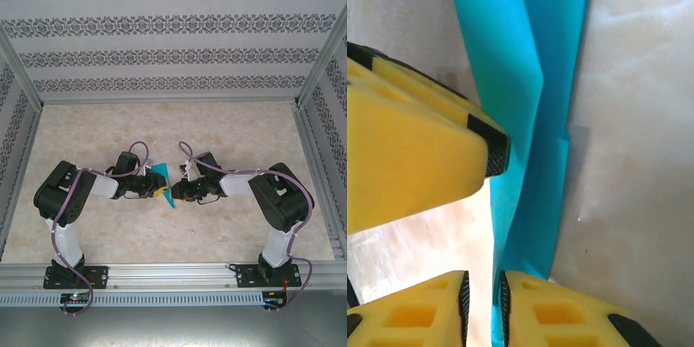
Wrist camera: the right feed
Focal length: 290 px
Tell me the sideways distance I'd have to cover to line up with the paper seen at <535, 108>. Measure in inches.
Right by 0.6in
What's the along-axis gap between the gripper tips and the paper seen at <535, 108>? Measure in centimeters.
2.1cm
